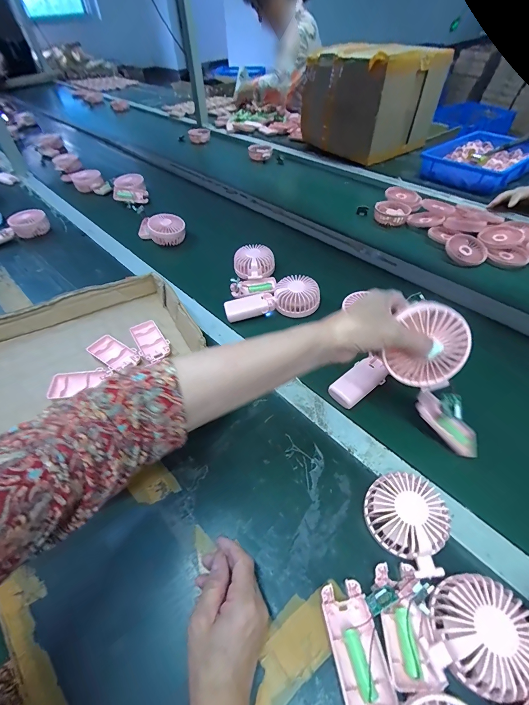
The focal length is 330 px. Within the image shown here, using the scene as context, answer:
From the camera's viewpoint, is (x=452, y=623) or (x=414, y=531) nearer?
(x=452, y=623)

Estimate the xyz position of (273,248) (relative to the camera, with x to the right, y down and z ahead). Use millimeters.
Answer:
(28, -313, 979)

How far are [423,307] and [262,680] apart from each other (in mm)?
384

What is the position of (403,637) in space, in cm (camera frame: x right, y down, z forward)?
(13.0, 26.7, 30.5)

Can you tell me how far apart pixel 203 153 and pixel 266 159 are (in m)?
0.375

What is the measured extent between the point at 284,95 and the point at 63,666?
1.981 metres

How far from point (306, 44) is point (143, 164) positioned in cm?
100.9

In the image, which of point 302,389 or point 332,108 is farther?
point 332,108

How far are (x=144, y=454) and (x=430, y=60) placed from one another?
1.430 m

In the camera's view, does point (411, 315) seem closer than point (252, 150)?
Yes

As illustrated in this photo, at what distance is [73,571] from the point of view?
0.361 metres

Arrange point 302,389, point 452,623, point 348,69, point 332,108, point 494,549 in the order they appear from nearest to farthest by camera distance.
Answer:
1. point 452,623
2. point 494,549
3. point 302,389
4. point 348,69
5. point 332,108

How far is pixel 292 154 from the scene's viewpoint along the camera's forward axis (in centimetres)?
128.1

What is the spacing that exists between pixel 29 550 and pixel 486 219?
3.484 feet

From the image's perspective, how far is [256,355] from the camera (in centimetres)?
29.1

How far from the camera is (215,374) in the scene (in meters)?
0.288

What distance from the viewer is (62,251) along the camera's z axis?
856 mm

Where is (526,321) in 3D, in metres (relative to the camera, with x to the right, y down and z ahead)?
(0.482, -0.057, 0.601)

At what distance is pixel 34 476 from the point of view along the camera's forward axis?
20.5cm

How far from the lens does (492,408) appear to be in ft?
1.745

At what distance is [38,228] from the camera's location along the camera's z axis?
89.5 cm

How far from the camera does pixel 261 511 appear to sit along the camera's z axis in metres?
0.396

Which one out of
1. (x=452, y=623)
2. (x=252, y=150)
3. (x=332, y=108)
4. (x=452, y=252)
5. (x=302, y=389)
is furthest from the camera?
(x=252, y=150)
